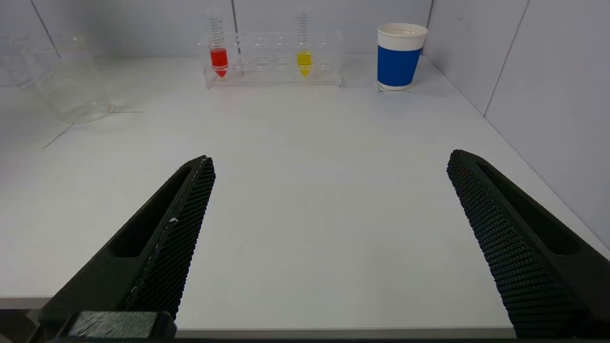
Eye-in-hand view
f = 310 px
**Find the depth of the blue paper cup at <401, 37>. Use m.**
0.455 m.

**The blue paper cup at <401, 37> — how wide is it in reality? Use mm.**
61 mm

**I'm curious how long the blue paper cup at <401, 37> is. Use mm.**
Best guess, 111 mm.

